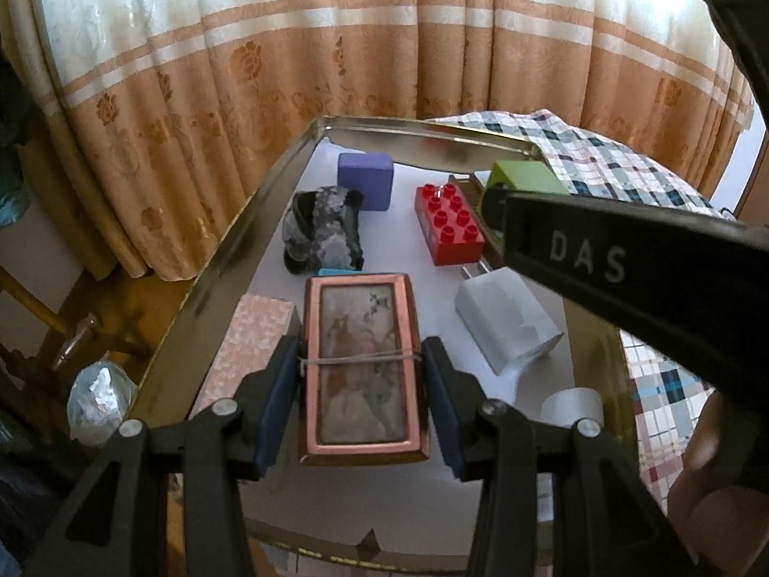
From where this photo was taken, how far away is the red studded brick at (449, 224)?
Options: 8.5cm | 20.5cm | 13.2cm | 32.0cm
20.5cm

Give me the depth of the grey patterned hair clip.
Options: 19.0cm | 12.6cm | 8.4cm
19.0cm

Does the copper-rimmed box at (363, 367) or the green brick at (525, 176) sit farther from the camera?
Options: the green brick | the copper-rimmed box
the green brick

How wide is the purple block from the gripper's point of view?
Options: 2.0cm | 3.9cm
3.9cm

what depth is the pink patterned box at (257, 340) at
Options: 12.2cm | 43.5cm | 28.5cm | 18.6cm
12.2cm

Between the gold metal tray and the white charger, which is nearer the lens?
Options: the white charger | the gold metal tray
the white charger

